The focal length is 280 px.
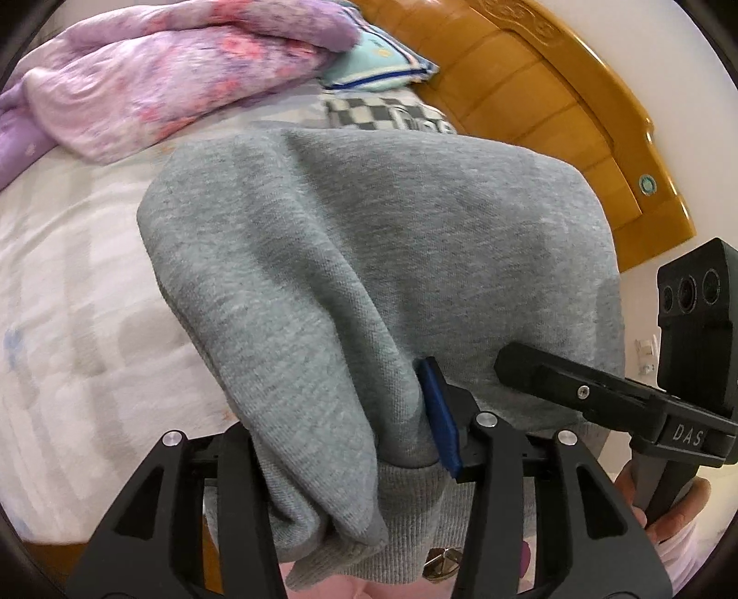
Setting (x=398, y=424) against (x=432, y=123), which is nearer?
(x=398, y=424)

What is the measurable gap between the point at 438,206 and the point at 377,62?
94.6 cm

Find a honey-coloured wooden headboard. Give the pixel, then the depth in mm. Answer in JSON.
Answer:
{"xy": [554, 115], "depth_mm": 538}

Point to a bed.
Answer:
(69, 286)

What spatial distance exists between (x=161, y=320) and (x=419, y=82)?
3.499ft

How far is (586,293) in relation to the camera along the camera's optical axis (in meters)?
0.110

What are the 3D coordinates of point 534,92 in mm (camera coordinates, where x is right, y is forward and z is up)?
(477, 544, 592)

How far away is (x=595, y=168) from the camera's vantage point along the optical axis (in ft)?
1.687

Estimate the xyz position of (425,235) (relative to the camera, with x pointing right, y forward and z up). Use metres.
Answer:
(0.022, 0.105, 0.024)

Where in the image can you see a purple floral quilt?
[175,79]

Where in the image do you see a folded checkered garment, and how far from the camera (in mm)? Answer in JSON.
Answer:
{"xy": [383, 113], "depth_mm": 531}

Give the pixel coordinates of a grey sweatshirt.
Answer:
(369, 258)

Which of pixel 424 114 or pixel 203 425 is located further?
pixel 424 114

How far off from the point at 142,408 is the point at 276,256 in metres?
0.457

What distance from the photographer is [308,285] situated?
0.282ft

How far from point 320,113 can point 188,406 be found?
29.73 inches

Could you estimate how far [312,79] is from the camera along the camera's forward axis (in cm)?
68.3

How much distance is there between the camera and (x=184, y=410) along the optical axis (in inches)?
14.28

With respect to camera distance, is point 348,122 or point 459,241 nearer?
point 459,241

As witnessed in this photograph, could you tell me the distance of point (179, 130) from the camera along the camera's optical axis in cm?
46.7

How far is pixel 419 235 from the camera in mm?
105

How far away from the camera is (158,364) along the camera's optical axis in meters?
0.364
